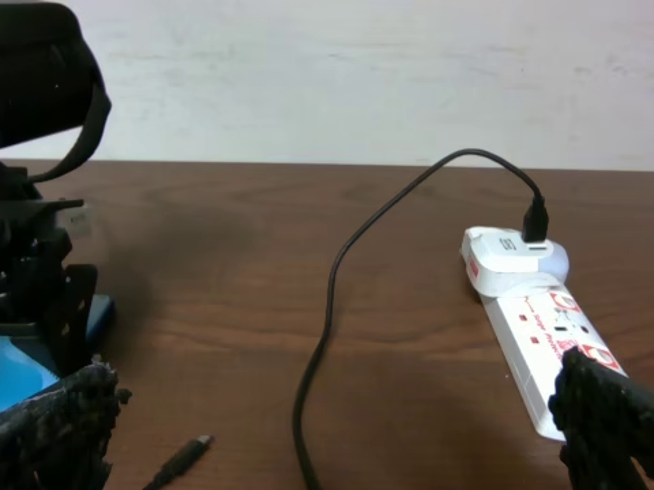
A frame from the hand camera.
How far does the camera sit from point <378, 338>?
[A] 15.4 cm
[B] 33.1 cm
[C] 7.2 cm
Answer: B
I want to know how far point <636, 332> is from the camera.
[A] 52.0 cm
[B] 33.5 cm
Answer: B
How far does point <393, 433> lie from the point of view of this shot?
[A] 47.3 cm
[B] 14.8 cm
[C] 26.5 cm
Answer: C
Distance from point <512, 339> to point <393, 433>?
[A] 24.5 cm
[B] 7.0 cm
[C] 16.1 cm
[D] 10.6 cm
Answer: D
What's the depth of point <270, 217> in this frame?
[A] 48.6 cm
[B] 92.1 cm
Answer: A
